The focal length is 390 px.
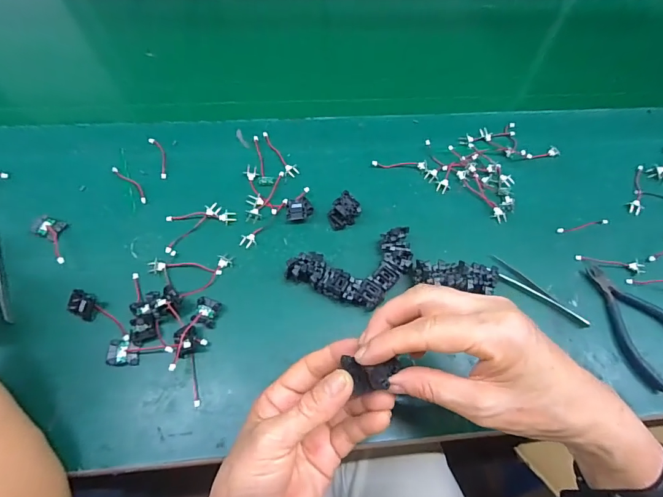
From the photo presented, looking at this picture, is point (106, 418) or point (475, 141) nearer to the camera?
point (106, 418)

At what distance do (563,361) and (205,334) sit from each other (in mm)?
276

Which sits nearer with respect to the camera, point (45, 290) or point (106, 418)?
point (106, 418)

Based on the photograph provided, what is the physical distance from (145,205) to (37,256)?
4.15 inches

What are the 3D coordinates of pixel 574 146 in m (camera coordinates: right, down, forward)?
(0.289, -0.121, 0.446)

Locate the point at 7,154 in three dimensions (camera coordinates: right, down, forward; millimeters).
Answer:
(-348, -101, 438)

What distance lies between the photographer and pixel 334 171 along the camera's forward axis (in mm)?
426

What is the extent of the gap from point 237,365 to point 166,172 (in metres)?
0.222

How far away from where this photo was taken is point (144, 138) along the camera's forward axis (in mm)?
441

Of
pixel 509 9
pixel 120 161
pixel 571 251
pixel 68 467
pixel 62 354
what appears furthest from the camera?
pixel 509 9

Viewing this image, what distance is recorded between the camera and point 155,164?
0.430 meters

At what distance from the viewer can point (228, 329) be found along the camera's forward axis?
0.352 metres

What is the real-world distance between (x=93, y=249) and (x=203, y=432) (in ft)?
0.671

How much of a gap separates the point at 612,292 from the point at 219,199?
40.1 cm

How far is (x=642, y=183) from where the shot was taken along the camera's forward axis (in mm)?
420

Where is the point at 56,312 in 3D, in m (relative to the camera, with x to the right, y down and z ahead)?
(-0.243, 0.056, 0.358)

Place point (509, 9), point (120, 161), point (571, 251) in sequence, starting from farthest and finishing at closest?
point (509, 9) > point (120, 161) > point (571, 251)

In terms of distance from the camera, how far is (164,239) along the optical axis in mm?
389

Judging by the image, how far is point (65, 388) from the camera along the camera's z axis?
1.095ft

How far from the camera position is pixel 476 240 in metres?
0.393

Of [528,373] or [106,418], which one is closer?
[528,373]

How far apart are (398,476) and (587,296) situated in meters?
0.276

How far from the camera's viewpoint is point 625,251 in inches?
15.29
